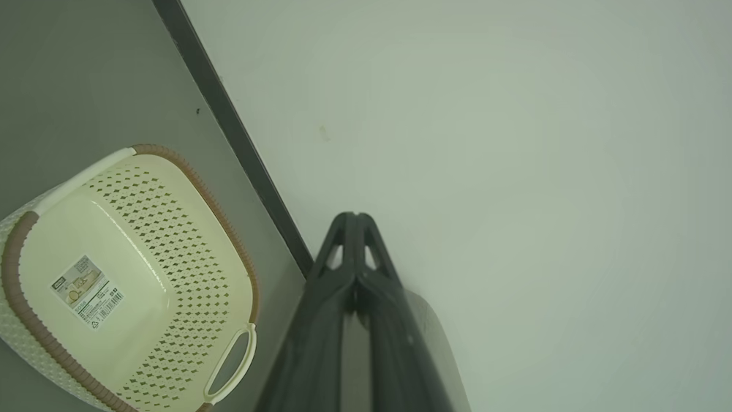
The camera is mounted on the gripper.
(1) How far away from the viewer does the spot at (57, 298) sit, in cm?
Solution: 39.2 cm.
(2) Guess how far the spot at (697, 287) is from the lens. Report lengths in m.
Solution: It's about 0.687 m away.
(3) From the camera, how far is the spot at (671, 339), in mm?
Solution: 757 mm or so.
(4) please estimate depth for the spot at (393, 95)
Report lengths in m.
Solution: Estimated at 0.603 m.
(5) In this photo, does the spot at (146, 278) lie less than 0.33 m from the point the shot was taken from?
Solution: No.
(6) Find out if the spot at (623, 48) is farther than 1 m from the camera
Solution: No.
